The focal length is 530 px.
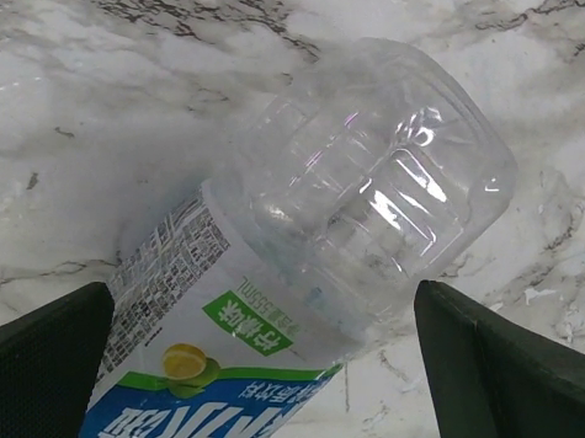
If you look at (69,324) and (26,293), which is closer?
(69,324)

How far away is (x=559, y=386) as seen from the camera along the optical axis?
7.7cm

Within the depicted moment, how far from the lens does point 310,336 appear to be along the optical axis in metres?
0.150

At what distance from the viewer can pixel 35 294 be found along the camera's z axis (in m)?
0.188

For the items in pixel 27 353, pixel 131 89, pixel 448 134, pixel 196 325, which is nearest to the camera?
pixel 27 353

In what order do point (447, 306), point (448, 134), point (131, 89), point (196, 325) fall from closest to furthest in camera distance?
point (447, 306), point (196, 325), point (131, 89), point (448, 134)

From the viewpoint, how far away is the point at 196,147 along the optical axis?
0.184 m

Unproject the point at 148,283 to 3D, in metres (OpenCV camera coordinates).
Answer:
(-0.042, 0.019, 0.156)

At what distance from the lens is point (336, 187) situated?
19.9 cm

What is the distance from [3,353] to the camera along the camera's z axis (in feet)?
0.300

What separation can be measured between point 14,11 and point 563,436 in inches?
6.70

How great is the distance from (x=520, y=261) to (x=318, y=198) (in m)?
0.107

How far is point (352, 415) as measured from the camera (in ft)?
0.825

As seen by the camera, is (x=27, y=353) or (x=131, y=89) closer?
(x=27, y=353)

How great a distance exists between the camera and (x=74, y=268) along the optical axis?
189mm

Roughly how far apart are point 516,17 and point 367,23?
5.9 centimetres

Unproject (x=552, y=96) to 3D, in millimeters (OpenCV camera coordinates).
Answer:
(104, -49, 213)

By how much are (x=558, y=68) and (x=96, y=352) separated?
19.5 centimetres

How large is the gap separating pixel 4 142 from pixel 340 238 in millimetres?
120

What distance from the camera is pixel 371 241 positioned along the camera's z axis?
212 mm

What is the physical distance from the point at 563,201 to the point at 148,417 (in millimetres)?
193

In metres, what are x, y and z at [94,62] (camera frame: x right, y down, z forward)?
(-0.062, -0.049, 0.165)

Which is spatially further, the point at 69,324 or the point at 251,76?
the point at 251,76
